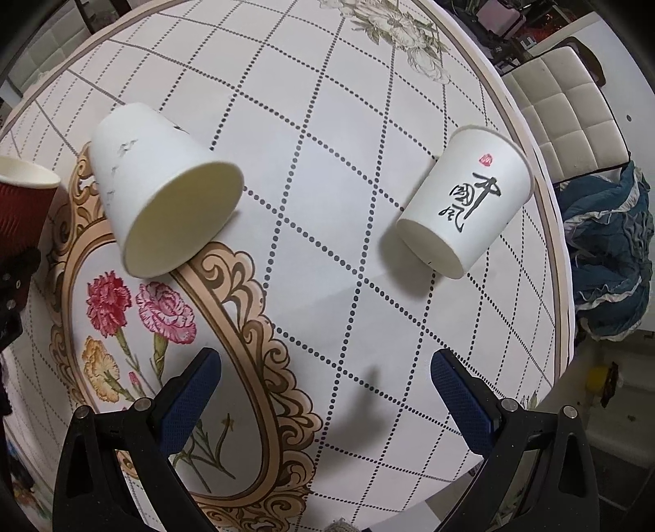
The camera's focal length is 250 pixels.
The flower medallion at (139, 312) is how far from the camera, in inches? Number only.

5.3

Point (346, 374) is how far from the camera, in inches? Number only.

6.5

The round table at (327, 286) is how far from the camera, in inches? Number only.

6.3

Point (260, 90) is how far from the camera, in inches? Number only.

5.7

Point (139, 153) is how far from the camera, in inches? Number only.

3.0

Point (362, 289) is how far from the camera, in inches? Number only.

6.5

Does point (371, 332) or point (534, 356) sit farther from the camera?

point (534, 356)

